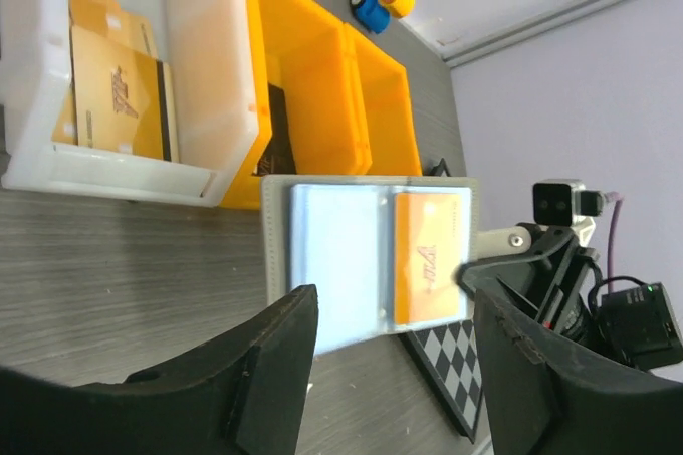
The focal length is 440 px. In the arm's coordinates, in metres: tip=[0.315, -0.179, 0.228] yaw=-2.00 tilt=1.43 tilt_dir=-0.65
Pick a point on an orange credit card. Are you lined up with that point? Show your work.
Orange credit card: pixel (427, 296)
Where the gripper would land if lowered straight down: (88, 356)
Gap right in the picture ≈ 0.126 m
Gap up in the picture ≈ 0.044 m
Picture right, in the arm's axes = (cos(yaw), sin(yaw)) = (cos(-2.00), sin(-2.00)) = (-0.416, -0.909)
Picture up, in the arm's axes = (-sin(yaw), cos(yaw)) = (0.909, -0.416)
Move = gap right · picture right + gap up · picture up = 0.126 · (-0.416, -0.909) + 0.044 · (0.909, -0.416) = (-0.012, -0.133) m
Goal = tip + move = (0.315, -0.179) + (-0.012, -0.133) = (0.303, -0.312) m
Length of the move = √((-0.012)² + (-0.133)²) = 0.134 m
Lined up (within 0.02 m)? 0.134 ≥ 0.02, so no
